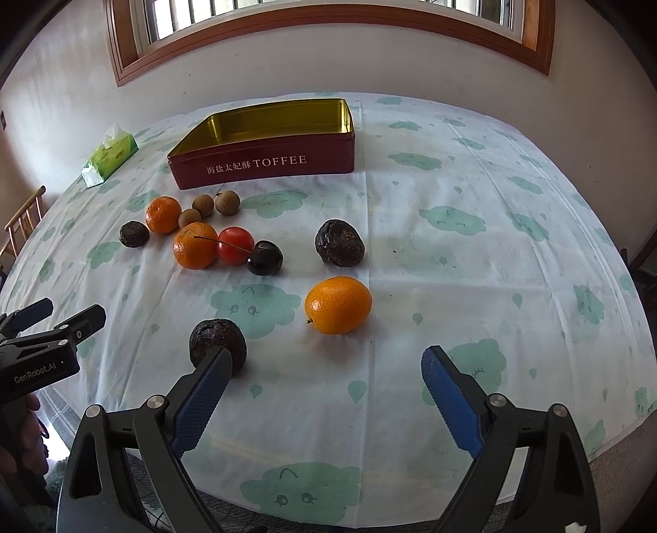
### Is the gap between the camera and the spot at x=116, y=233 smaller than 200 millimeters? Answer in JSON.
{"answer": false}

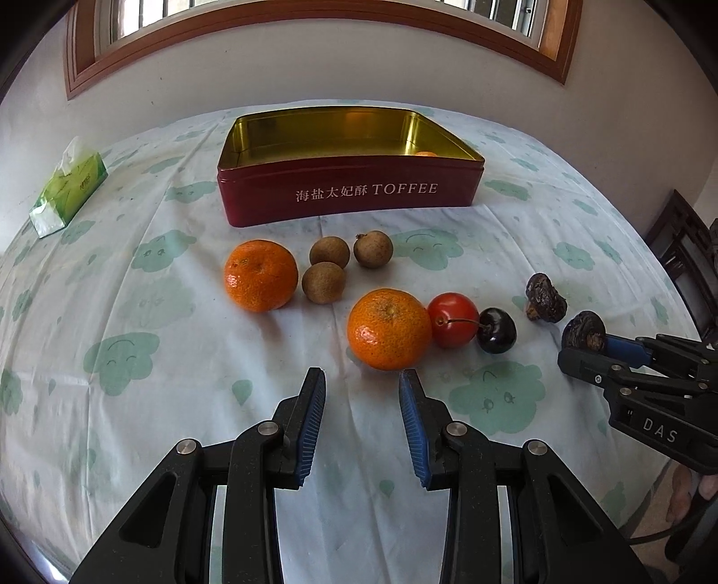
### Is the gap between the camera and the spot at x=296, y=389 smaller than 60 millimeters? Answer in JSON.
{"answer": false}

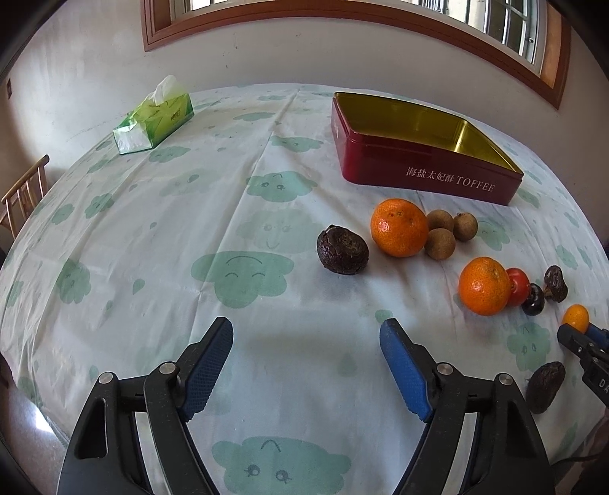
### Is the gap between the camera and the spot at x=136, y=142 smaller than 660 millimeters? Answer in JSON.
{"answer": true}

